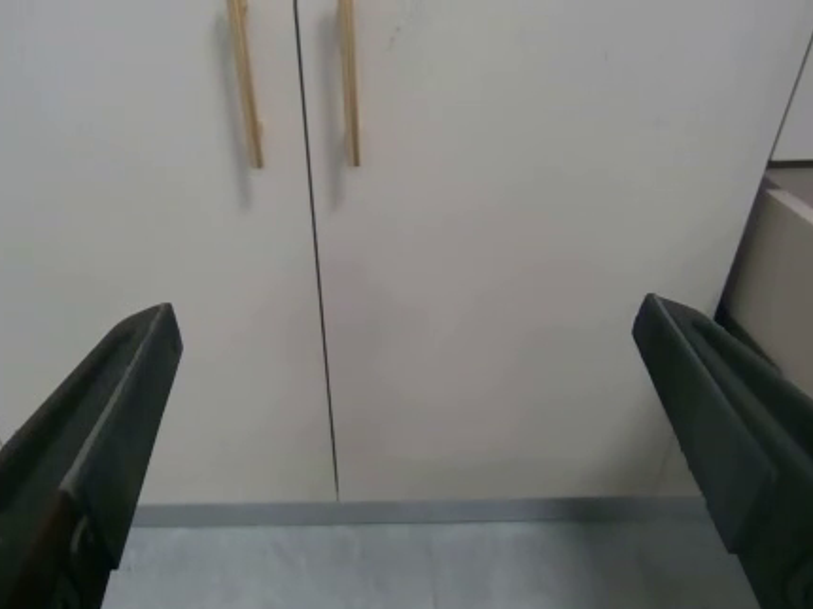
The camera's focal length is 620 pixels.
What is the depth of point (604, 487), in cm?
73.5
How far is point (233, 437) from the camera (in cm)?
68.2
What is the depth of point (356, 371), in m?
0.629
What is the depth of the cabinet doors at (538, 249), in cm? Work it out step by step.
Actual span ≈ 36.6 cm
Opposite edges: (320, 249), (732, 249)
Span in the image = 732 - 320 = 412 px
Distance from the camera = focal length · actual span / span in the image = 620 · 36.6 / 412 = 55.1 cm
